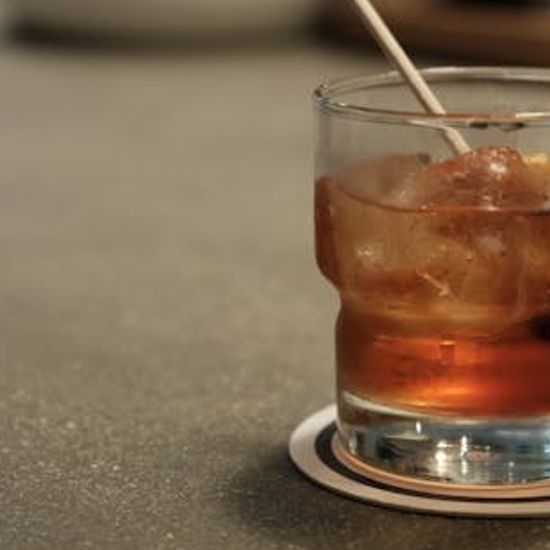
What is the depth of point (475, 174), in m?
0.560
